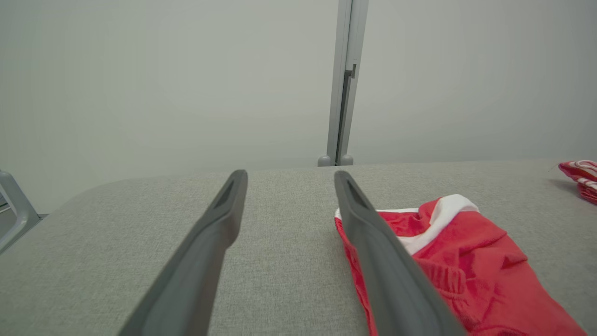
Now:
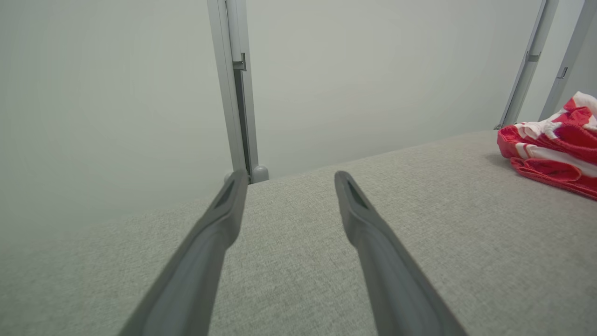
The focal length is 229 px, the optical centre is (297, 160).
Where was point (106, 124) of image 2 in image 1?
[251, 107]
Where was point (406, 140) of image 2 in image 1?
[491, 155]
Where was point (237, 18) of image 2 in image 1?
[356, 37]
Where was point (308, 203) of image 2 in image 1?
[397, 182]
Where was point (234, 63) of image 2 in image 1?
[346, 71]
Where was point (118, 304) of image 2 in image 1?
[295, 207]
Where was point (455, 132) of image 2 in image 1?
[549, 157]
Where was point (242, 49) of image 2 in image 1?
[355, 61]
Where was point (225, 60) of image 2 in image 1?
[340, 69]
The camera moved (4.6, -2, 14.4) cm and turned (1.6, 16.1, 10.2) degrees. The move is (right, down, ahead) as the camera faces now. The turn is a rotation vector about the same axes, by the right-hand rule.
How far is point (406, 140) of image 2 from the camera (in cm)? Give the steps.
In image 1: (491, 155)
Lens distortion: small
Corrected for the turn = (491, 155) rotated by (-1.6, -16.1, -10.2) degrees = (397, 138)
Parallax in x = 397 - 406 = -9 px, too small to triangulate
Depth ≈ 76.0 cm
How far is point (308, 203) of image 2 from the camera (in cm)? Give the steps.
In image 1: (397, 182)
Lens distortion: small
Corrected for the turn = (397, 182) rotated by (-1.6, -16.1, -10.2) degrees = (330, 175)
Parallax in y = 175 - 203 = -28 px
Pixels from centre = 175 - 160 = 15 px
Depth = (focal length · move down - pixels from centre · move ahead) / parallax = (229 · (-2) - 15 · 14.4) / (-28) = (-458 - 216) / (-28) = -674 / (-28) = 24.1 cm
